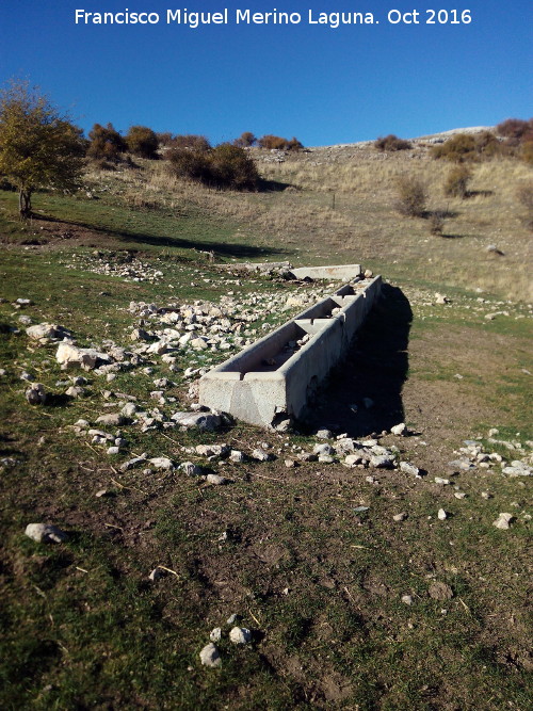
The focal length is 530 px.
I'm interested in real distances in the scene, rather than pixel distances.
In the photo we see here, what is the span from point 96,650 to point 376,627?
1.47 meters

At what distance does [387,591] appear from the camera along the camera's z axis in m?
3.19

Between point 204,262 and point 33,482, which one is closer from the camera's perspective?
point 33,482

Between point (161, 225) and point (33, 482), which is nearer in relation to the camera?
point (33, 482)

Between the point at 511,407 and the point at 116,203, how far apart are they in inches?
759

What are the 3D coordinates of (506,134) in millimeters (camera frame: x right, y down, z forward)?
(25344, -23265, 55531)

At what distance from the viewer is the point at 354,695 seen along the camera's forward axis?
8.09ft

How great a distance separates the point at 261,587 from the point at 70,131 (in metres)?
17.3

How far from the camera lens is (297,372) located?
5691 mm

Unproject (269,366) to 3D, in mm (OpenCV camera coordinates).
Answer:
(35, 139, 6867)

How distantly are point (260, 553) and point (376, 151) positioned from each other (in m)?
52.7

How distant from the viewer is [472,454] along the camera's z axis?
17.8ft

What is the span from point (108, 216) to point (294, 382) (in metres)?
16.1

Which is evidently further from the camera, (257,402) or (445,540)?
(257,402)

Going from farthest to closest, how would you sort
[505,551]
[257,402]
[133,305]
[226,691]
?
[133,305] > [257,402] > [505,551] > [226,691]

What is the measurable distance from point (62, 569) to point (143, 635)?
614mm

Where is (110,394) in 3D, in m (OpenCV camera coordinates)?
(-1.58, 0.40, 5.31)

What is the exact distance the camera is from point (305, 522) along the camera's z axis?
148 inches

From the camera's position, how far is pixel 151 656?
2.46 m

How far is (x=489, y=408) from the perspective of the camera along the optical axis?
7.14 metres

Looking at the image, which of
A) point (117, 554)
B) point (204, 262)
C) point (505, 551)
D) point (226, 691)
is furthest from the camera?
point (204, 262)

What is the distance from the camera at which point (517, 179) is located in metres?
36.3

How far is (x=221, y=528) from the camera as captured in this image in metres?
3.51
